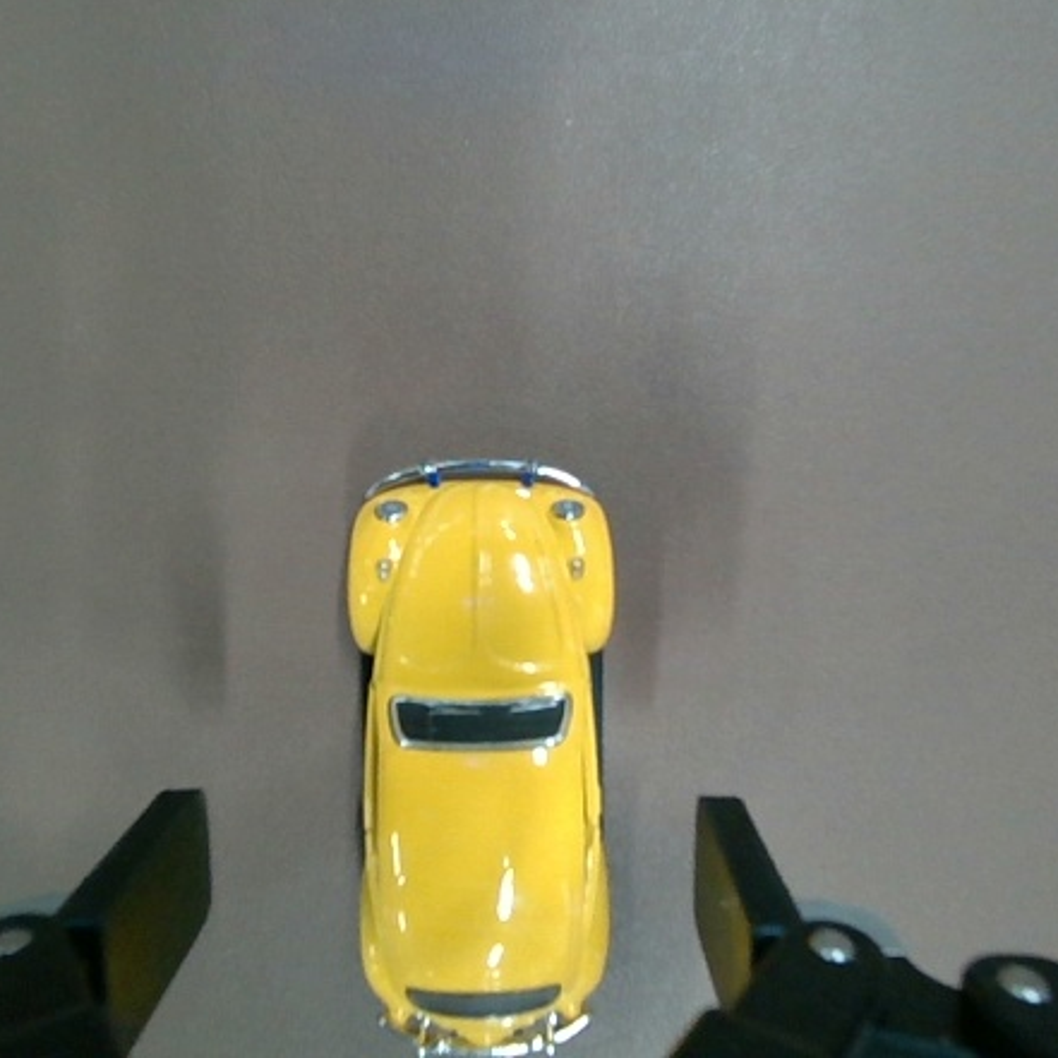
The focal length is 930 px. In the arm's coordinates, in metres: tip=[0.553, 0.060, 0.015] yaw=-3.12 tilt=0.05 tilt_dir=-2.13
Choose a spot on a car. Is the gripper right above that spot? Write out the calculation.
Car: at (481, 723)
Spot straight below the gripper: (460, 823)
Offset right in the picture ≈ 0.003 m
Offset up in the picture ≈ 0.023 m
Picture right, in the arm's axes = (cos(yaw), sin(yaw)) = (cos(-3.12), sin(-3.12)) = (-1.000, -0.022)
Picture up, in the arm's axes = (-sin(yaw), cos(yaw)) = (0.022, -1.000)
Move = offset right · picture right + offset up · picture up = 0.003 · (-1.000, -0.022) + 0.023 · (0.022, -1.000) = (-0.002, -0.023) m
New position = tip + move = (0.553, 0.060) + (-0.002, -0.023) = (0.551, 0.037) m
Distance to move = √((-0.002)² + (-0.023)²) = 0.023 m
Lined up (within 0.02 m)? 0.023 ≥ 0.02, so no
